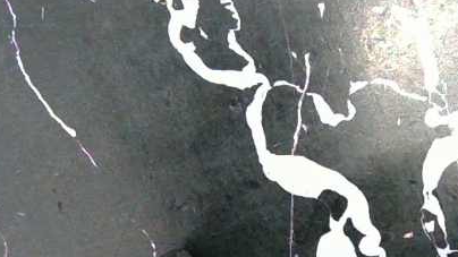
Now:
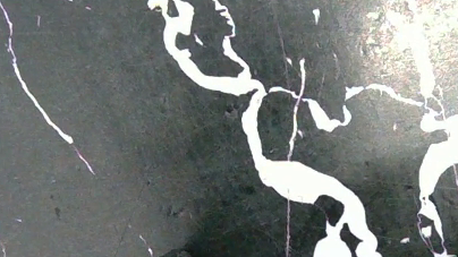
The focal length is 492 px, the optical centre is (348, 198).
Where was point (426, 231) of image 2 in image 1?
[430, 226]
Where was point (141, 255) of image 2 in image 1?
[143, 249]
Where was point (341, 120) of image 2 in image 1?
[346, 115]
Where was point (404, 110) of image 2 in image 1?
[408, 105]
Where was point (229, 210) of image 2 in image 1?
[233, 204]
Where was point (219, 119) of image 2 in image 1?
[223, 113]
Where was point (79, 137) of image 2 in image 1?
[83, 130]
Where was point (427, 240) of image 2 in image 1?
[431, 235]
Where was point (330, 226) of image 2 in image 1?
[333, 221]
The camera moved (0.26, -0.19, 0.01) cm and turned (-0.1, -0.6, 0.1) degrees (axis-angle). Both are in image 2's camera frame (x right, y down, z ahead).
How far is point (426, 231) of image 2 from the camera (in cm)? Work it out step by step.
Same point in image 1: (430, 226)
Lens distortion: small
Corrected for the turn = (430, 226) rotated by (0.1, 0.6, -0.1) degrees = (435, 225)
Parallax in x = 435 − 426 = 9 px, too small to triangulate
Estimated depth ≈ 15.3 cm
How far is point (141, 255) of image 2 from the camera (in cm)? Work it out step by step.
Same point in image 1: (143, 249)
Lens distortion: small
Corrected for the turn = (143, 249) rotated by (0.1, 0.6, -0.1) degrees = (149, 248)
Parallax in x = 149 − 141 = 8 px, too small to triangulate
Estimated depth ≈ 14.9 cm
